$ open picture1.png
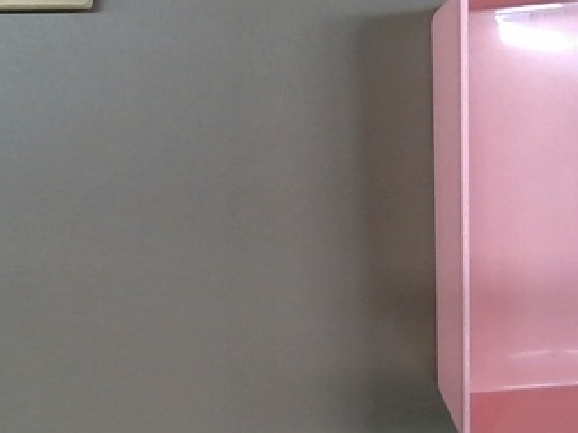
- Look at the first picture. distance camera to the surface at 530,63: 53.9 centimeters.
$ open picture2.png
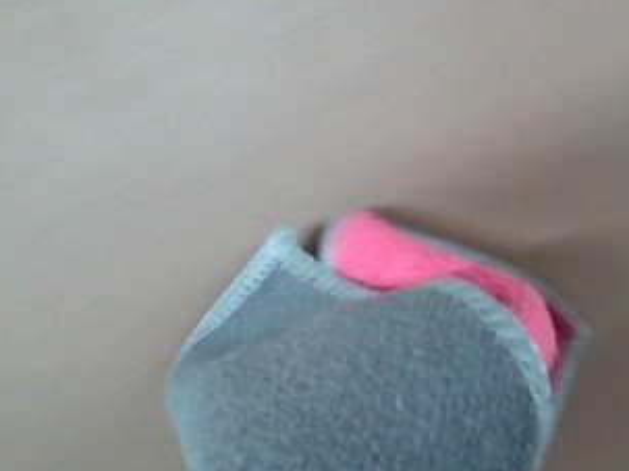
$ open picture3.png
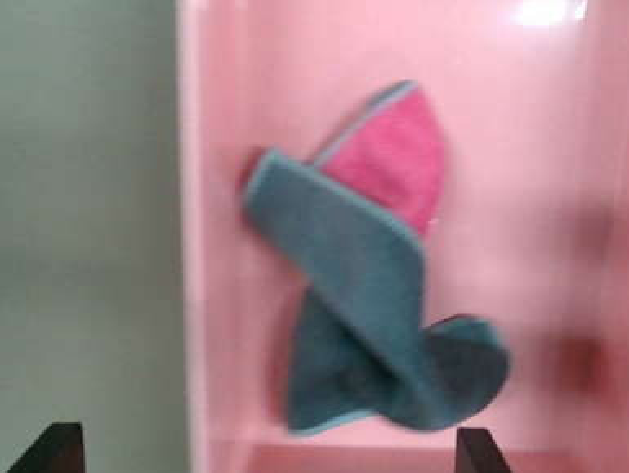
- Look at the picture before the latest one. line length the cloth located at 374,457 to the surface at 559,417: 10.1 centimeters.
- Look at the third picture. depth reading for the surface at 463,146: 36.4 centimeters.
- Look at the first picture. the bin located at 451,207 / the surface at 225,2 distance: 21.7 centimeters.
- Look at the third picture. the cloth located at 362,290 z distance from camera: 36.3 centimeters.
